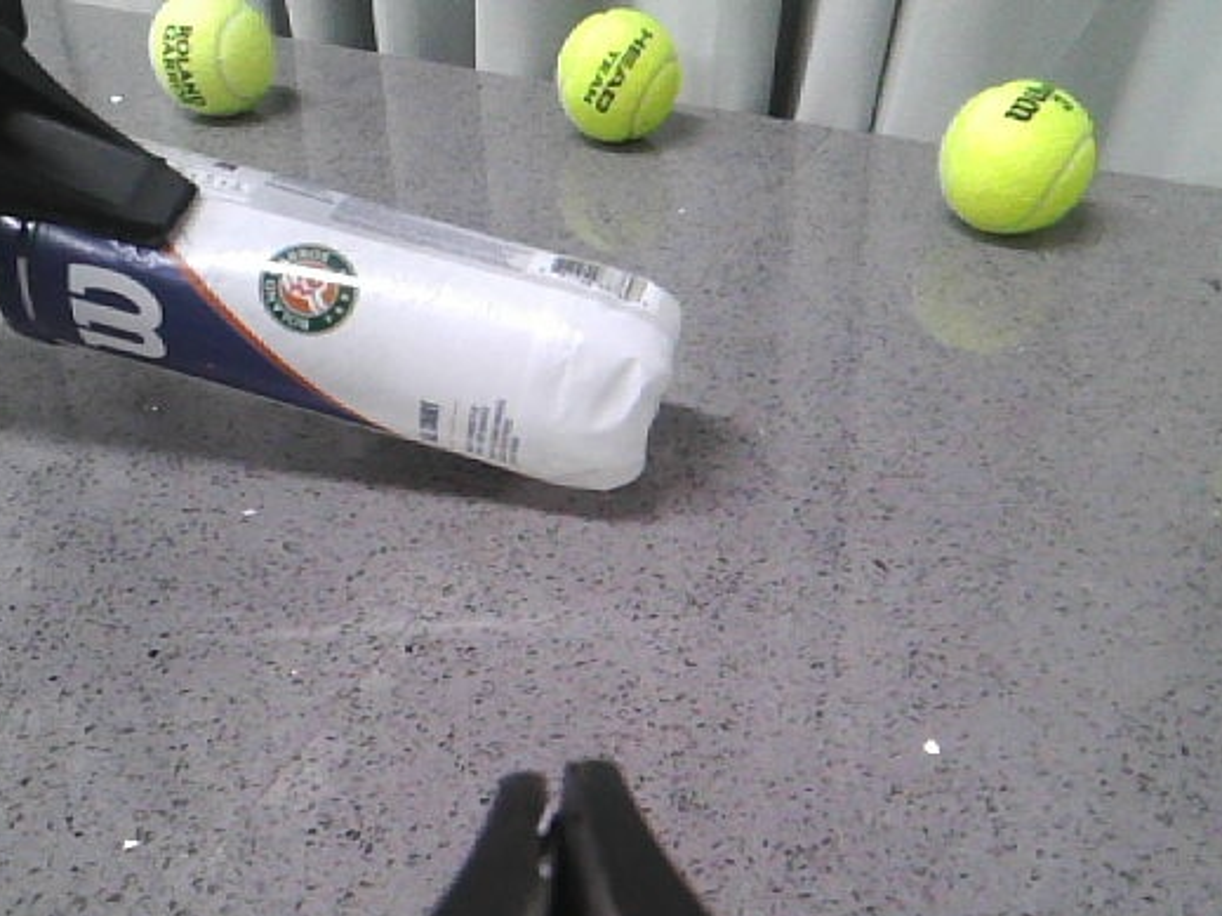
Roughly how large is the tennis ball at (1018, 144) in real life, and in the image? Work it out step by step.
True size ≈ 6.4 cm
Opposite edges: (1018, 81), (1018, 231)
Size in pixels = 231 - 81 = 150 px
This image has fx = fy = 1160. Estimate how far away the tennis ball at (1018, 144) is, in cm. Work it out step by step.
Distance = focal length × true size / size in pixels = 1160 × 6.4 / 150 = 49.5 cm
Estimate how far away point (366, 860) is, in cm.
28.8
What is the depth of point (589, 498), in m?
0.396
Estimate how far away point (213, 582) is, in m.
0.365
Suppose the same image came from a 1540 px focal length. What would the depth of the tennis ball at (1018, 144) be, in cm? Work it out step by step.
Distance = focal length × true size / size in pixels = 1540 × 6.4 / 150 = 65.7 cm
